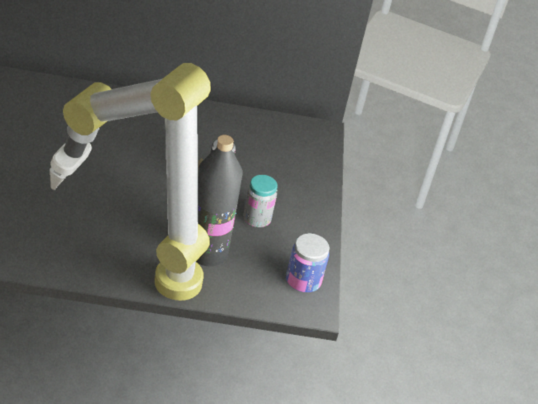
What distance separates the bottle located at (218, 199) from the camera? 2.06 m
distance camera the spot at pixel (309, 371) 3.06 m
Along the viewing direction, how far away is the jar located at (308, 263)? 2.11 m
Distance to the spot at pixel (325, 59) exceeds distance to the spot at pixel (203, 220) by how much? 0.54 m
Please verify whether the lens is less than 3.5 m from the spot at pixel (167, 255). yep
